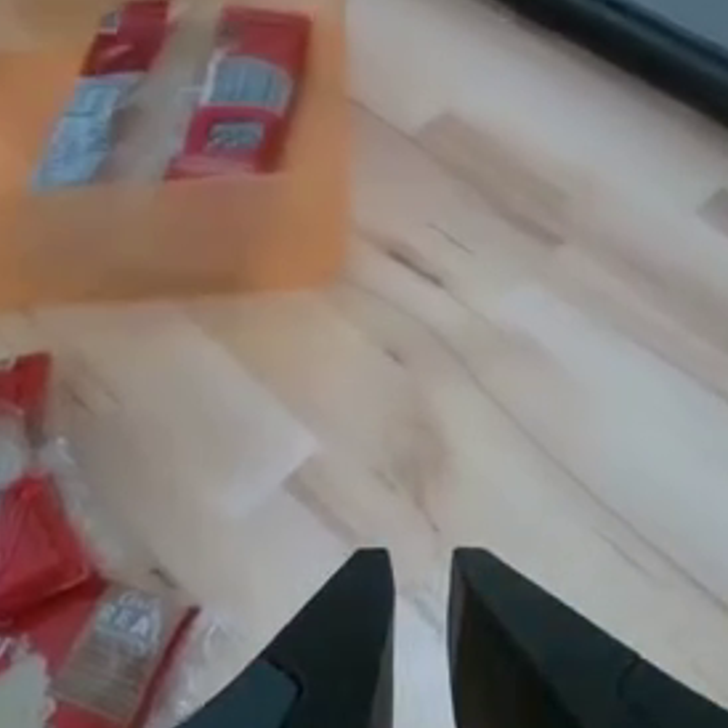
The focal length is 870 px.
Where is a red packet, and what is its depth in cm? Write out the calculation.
Position in the image: (237, 126)
Endpoints: (205, 86), (290, 115)
Size in pixels = sqrt((290 - 205)^2 + (115 - 86)^2) = 90 px
Physical size: about 4.1 cm
Distance from the camera = focal length * physical size / size in pixels = 870 * 4.1 / 90 = 39.6 cm
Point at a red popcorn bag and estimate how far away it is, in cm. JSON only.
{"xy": [30, 686], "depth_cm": 26.9}
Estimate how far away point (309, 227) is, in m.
0.329
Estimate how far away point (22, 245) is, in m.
0.333
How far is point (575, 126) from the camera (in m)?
0.395
